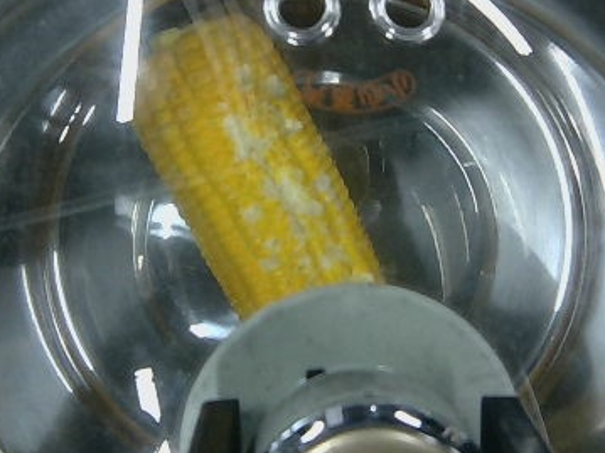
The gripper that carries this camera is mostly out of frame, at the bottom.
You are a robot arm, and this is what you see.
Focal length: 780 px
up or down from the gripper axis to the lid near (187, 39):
up
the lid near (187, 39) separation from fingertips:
12 cm
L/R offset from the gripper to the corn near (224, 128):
left 3 cm
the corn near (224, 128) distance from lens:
23 cm
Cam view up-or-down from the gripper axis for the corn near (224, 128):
up
